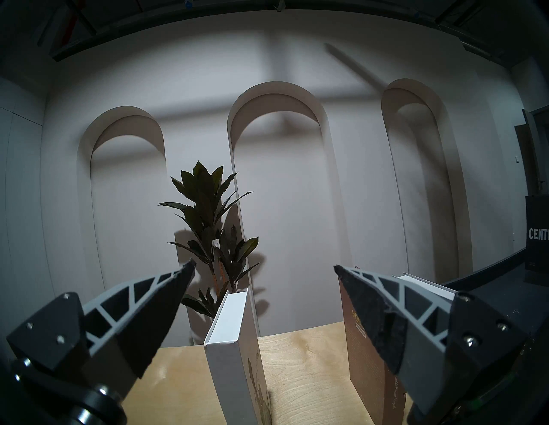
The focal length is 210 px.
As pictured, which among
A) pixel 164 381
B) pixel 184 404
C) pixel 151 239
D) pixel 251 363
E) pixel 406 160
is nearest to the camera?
pixel 251 363

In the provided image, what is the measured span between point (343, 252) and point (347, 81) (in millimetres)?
1436

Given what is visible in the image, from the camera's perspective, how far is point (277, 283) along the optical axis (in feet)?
5.67

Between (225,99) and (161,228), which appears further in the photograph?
(161,228)

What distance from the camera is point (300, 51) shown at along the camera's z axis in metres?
1.61

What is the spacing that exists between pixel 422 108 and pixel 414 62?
47.3cm

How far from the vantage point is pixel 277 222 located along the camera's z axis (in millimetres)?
1741

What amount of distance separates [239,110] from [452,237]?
2379mm

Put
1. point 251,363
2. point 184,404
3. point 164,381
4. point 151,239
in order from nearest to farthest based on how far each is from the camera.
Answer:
point 251,363 < point 184,404 < point 164,381 < point 151,239

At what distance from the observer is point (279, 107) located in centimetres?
177.4

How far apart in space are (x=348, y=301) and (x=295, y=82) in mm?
1714

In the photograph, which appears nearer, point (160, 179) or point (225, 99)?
point (225, 99)

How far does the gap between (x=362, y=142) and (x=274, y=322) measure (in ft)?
5.44

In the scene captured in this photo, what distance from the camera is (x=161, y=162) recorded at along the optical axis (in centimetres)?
167.4

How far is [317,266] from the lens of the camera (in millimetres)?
1744

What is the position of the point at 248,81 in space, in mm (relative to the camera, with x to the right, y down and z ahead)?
(-164, -1020, 1569)

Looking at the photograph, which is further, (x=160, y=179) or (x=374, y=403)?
(x=160, y=179)

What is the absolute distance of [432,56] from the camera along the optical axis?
1712 millimetres

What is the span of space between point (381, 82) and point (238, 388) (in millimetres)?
2209

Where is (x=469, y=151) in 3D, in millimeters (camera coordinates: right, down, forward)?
(1959, -578, 1682)

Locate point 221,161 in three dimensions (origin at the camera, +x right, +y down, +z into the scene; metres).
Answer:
(-0.351, -0.366, 1.531)

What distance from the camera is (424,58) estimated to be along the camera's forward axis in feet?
5.58

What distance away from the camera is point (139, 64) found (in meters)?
1.51
